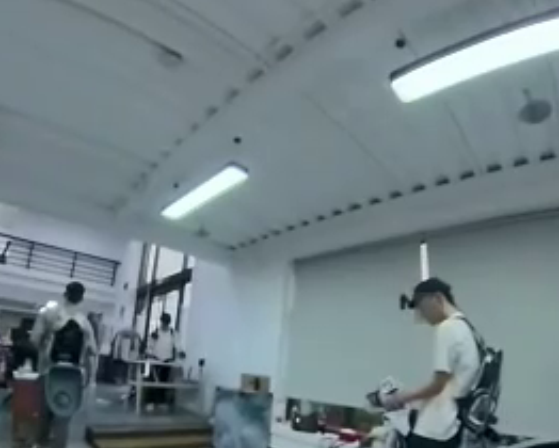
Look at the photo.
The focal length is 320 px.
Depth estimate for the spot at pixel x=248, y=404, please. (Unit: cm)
Somewhere near 314.6 cm.
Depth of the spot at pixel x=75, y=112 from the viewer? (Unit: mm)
It's 2276 mm away.
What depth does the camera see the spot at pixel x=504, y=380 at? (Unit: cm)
That's 225.1 cm.
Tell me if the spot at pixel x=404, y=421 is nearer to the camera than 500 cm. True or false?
True
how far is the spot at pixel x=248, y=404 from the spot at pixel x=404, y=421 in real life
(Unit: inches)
Somewhere around 65.7 in.
